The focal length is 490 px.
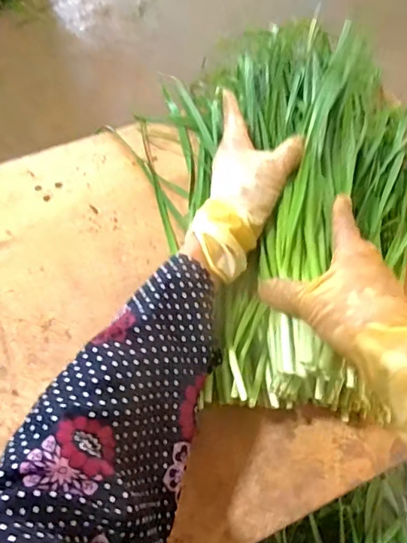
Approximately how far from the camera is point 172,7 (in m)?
1.883

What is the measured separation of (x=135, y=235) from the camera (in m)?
0.511

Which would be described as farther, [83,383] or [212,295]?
[212,295]

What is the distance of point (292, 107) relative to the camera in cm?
49.5

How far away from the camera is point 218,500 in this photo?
0.370m

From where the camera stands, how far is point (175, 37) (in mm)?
1793

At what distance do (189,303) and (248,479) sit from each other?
156mm

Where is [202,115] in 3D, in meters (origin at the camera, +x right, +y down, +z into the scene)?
(0.000, -0.180, 0.575)

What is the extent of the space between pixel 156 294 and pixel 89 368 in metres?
0.066

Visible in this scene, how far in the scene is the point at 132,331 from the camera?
0.310 m

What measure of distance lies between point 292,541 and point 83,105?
4.830 feet

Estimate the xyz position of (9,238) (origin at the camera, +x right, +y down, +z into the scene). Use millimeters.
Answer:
(-197, -33, 510)

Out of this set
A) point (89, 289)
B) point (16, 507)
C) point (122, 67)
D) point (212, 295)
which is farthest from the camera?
point (122, 67)

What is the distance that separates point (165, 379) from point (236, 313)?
0.298 ft

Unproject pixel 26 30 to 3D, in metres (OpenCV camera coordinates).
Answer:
(-0.620, -0.848, 1.807)

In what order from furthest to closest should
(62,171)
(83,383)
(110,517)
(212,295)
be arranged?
(62,171)
(212,295)
(83,383)
(110,517)

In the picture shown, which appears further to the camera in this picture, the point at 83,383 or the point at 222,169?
the point at 222,169

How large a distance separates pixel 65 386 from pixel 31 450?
0.043 m

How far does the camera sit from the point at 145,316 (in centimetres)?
31.6

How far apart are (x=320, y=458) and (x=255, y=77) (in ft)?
1.209

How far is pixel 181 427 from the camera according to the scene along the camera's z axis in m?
0.316

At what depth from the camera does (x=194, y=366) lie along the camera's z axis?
325 mm

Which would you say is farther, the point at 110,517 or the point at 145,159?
the point at 145,159
